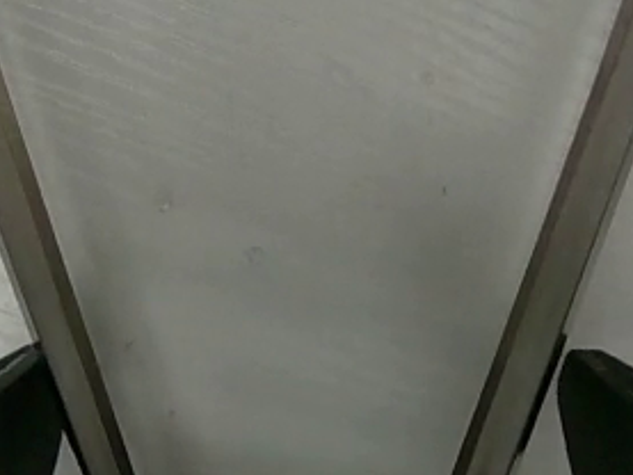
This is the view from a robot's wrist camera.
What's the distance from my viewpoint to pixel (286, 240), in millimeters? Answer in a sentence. From the viewpoint of this photo, pixel (286, 240) is 149 mm away.
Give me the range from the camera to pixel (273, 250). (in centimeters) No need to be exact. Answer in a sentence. Pixel (273, 250) is at a depth of 15 cm.
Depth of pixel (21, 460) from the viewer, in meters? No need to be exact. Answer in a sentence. The estimated depth of pixel (21, 460) from the camera is 0.13 m.
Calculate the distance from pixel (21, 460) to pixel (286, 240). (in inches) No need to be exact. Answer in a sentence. The segment joining pixel (21, 460) and pixel (286, 240) has a length of 2 in.
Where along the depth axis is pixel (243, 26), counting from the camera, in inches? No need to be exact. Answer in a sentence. The distance from the camera to pixel (243, 26) is 6 in.
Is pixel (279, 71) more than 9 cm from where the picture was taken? Yep.
